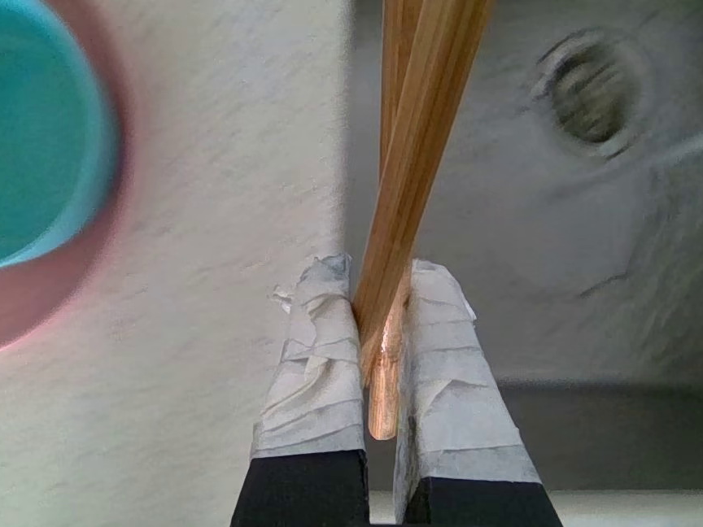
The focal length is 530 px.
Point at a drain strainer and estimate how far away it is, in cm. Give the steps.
Pixel: (594, 80)
Opposite edges: (554, 46), (638, 129)
Apparent size = sqrt((638 - 554)**2 + (129 - 46)**2) = 118 px
Actual size ~ 11.8 cm
Distance = focal length * actual size / apparent size = 530 * 11.8 / 118 = 53.0 cm
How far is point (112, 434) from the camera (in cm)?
26.6
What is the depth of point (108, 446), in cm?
26.7
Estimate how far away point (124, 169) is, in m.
0.252
